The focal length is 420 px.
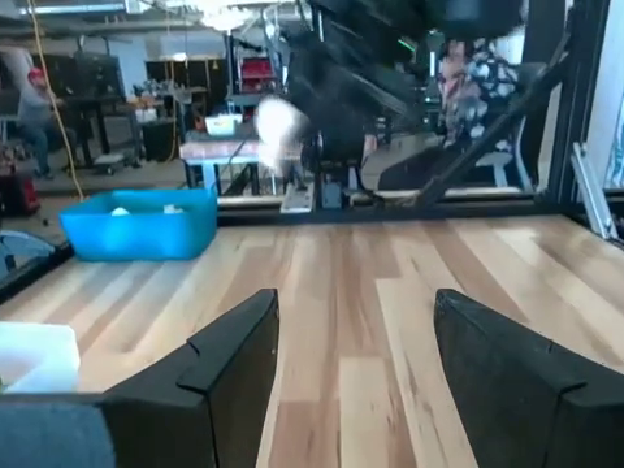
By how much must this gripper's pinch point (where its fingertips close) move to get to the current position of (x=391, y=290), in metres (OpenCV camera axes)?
(0.070, 0.039, 0.327)

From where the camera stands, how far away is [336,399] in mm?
290

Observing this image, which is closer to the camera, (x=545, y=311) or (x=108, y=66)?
(x=545, y=311)

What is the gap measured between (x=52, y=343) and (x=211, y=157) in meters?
1.467

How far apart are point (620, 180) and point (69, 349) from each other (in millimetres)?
3015

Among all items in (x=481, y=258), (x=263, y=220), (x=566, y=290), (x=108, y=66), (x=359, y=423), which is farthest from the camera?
(x=108, y=66)

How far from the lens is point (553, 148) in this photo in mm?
621

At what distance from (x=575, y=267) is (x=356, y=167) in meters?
0.331

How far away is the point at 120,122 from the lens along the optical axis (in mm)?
4331

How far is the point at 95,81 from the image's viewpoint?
4.207m

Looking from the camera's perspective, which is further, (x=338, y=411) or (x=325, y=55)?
(x=325, y=55)

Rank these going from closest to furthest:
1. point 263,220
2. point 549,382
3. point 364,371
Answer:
point 549,382, point 364,371, point 263,220

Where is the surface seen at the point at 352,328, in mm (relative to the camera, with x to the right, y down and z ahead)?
(37, 85, 376)

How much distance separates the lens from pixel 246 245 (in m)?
0.588

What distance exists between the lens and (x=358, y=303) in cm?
41.6

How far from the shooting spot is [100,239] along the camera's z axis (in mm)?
541

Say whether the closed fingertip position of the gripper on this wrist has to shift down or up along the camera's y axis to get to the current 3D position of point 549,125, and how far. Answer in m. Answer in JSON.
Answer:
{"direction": "up", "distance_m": 0.183}

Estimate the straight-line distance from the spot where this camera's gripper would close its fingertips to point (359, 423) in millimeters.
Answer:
190

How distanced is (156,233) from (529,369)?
521 mm

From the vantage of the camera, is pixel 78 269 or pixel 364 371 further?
pixel 78 269

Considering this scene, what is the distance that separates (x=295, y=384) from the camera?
308mm

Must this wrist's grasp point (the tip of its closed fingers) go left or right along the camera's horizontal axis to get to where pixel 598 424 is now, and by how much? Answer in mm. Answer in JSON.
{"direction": "right", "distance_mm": 23}

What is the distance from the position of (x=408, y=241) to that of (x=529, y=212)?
0.220 metres

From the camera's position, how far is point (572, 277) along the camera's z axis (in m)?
0.440

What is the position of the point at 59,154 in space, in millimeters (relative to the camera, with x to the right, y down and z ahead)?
(-2446, -773, 4123)

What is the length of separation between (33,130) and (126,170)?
0.863 meters

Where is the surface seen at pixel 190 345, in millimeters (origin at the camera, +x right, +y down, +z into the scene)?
(-21, 19, 73)
